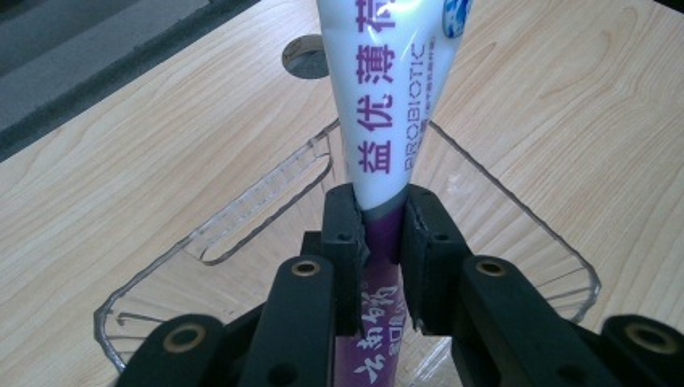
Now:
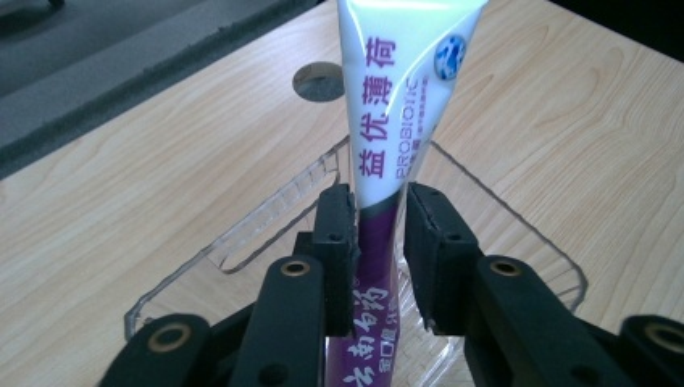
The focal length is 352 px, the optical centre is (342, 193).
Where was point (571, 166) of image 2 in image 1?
[579, 140]
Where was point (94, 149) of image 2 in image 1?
[76, 137]
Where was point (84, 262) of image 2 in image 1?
[73, 256]
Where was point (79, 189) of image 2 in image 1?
[64, 181]
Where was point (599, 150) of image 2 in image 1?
[608, 121]
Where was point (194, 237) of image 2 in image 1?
[184, 228]
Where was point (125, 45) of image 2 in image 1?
[113, 22]
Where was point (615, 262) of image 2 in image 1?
[623, 240]
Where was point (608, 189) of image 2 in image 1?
[618, 163]
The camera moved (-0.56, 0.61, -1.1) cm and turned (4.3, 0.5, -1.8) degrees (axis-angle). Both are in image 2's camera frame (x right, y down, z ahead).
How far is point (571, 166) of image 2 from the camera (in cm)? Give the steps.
In image 1: (579, 140)
Lens distortion: small
Corrected for the turn = (579, 140) rotated by (-4.3, -0.5, 1.8) degrees = (574, 174)
Parallax in y = 174 - 166 = 8 px, too small to triangulate
Depth by eye ≈ 25.5 cm
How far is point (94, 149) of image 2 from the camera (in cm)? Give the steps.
In image 1: (76, 137)
Lens distortion: small
Corrected for the turn = (76, 137) rotated by (-4.3, -0.5, 1.8) degrees = (75, 155)
Parallax in x = 75 - 94 = -19 px
Pixels from centre = 75 - 342 = -267 px
Depth = (focal length × move right - pixels from centre × move ahead) / parallax = (352 × (-0.56) - (-267) × (-1.1)) / (-19) = (-197.12 - 293.7) / (-19) = -490.82 / (-19) = 25.8 cm
